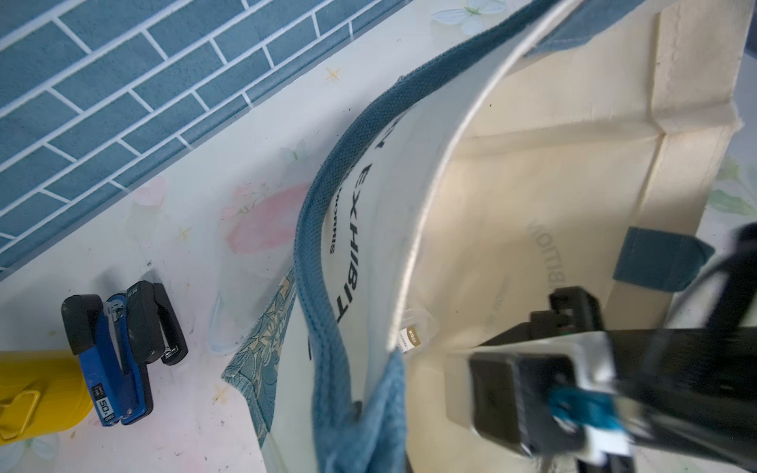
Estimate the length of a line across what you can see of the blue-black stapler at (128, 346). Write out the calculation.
Actual size ≈ 15.7 cm
Opposite edges: (110, 297), (152, 408)
Apparent size = √((152 − 110)² + (408 − 297)²) = 119 px
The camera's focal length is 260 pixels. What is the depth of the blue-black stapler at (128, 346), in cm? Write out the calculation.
Depth = focal length × actual size / apparent size = 260 × 15.7 / 119 = 34.3 cm
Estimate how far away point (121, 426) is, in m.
0.322
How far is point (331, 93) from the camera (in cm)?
43.1
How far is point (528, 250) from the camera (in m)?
0.234
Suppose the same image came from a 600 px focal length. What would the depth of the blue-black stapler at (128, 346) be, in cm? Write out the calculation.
Depth = focal length × actual size / apparent size = 600 × 15.7 / 119 = 79.2 cm
